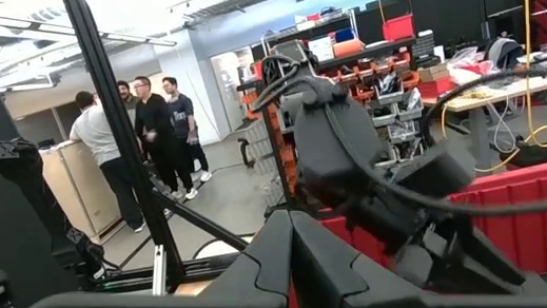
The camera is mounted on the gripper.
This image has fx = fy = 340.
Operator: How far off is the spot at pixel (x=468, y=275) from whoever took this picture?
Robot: 0.28 m
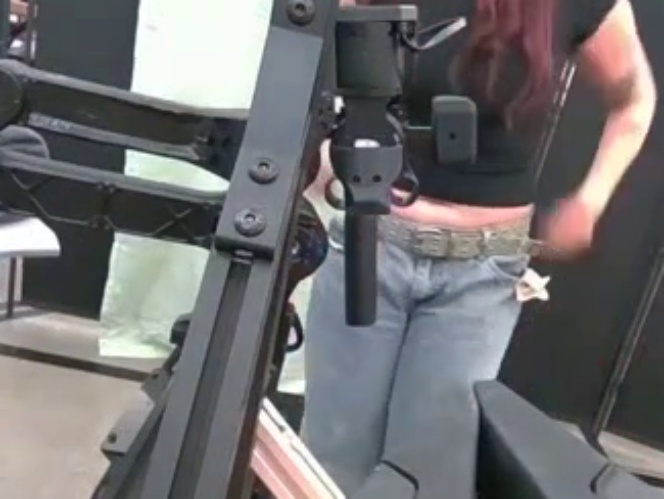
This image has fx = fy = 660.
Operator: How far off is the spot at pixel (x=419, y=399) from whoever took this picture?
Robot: 1.06 m
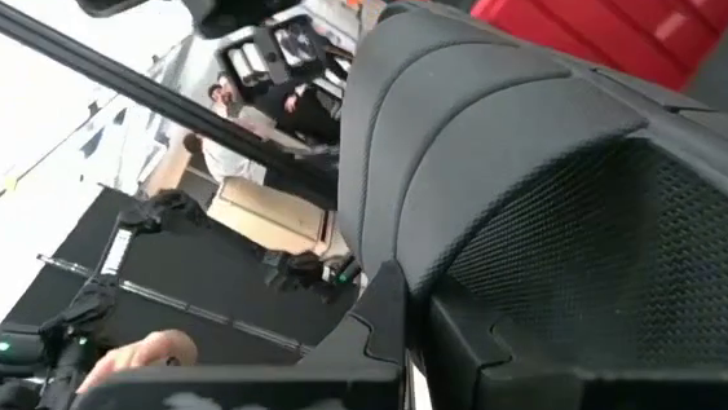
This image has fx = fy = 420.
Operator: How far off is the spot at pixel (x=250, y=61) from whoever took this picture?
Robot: 0.24 m
